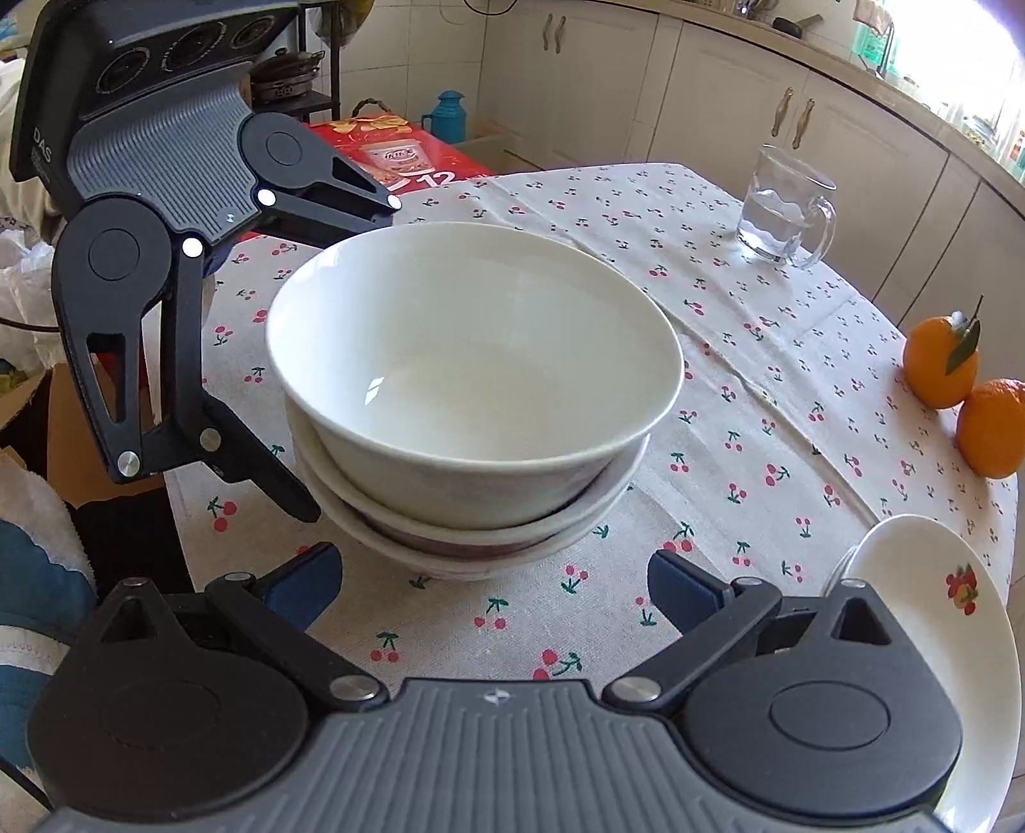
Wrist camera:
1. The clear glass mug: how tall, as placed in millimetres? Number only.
94
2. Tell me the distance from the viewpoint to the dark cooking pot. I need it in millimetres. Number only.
948
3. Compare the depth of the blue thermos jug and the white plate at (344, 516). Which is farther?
blue thermos jug
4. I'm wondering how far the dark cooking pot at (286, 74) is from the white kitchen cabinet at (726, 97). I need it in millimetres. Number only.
1178
